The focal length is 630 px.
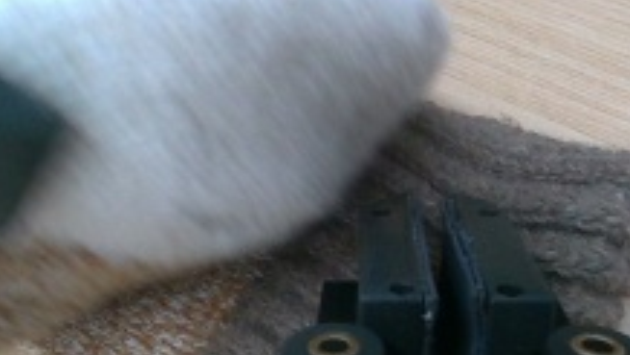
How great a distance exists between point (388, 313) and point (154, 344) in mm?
58

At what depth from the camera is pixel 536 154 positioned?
0.403 feet

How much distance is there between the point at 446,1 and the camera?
203 millimetres

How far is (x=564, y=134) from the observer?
0.161m

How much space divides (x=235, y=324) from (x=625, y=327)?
81 millimetres

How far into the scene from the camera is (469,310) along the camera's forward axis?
0.076m

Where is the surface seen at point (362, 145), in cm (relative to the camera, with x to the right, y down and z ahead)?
(0.7, -0.5, 9.4)

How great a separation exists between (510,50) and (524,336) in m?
0.129

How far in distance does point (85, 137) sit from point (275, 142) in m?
0.028

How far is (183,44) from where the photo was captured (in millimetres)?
88

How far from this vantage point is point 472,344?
7.5 centimetres

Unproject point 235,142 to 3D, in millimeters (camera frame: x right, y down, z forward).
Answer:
(-12, -5, 97)

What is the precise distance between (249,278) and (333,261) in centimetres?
1.7

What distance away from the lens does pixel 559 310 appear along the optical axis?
0.074 m

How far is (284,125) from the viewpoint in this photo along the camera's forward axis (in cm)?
10.1

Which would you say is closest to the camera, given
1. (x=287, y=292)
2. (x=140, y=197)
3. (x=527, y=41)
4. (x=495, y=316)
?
(x=495, y=316)

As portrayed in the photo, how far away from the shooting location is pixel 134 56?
0.284ft

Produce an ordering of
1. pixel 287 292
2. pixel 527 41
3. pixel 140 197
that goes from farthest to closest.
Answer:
pixel 527 41
pixel 287 292
pixel 140 197

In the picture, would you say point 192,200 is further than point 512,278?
Yes

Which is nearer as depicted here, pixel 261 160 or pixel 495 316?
pixel 495 316

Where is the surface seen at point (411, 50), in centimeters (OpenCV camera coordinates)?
(1.4, -1.8, 8.8)

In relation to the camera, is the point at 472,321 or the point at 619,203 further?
the point at 619,203
